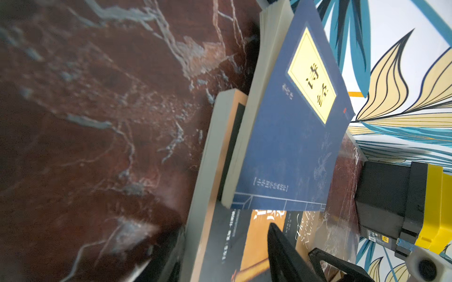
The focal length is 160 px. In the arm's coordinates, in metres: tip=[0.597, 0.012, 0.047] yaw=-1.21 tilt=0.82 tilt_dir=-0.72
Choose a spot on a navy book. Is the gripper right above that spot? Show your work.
Navy book: pixel (305, 115)
Spot straight below the gripper: (223, 228)
Offset right in the image ≈ 0.078 m
Offset up in the image ≈ 0.065 m
Image right, in the arm's axes = (cos(yaw), sin(yaw)) = (cos(-1.21), sin(-1.21)) = (0.353, -0.936)
Image up, in the arm's axes = (-sin(yaw), cos(yaw)) = (0.936, 0.353)
Move = offset right * image right + offset up * image up = 0.078 * (0.353, -0.936) + 0.065 * (0.936, 0.353) = (0.088, -0.050) m
New position = tip + move = (0.597, 0.012) + (0.088, -0.050) = (0.685, -0.038) m
Distance to move = sqrt(0.088^2 + (-0.050)^2) = 0.101 m
Lined up (within 0.02 m)? 0.101 >= 0.02, so no
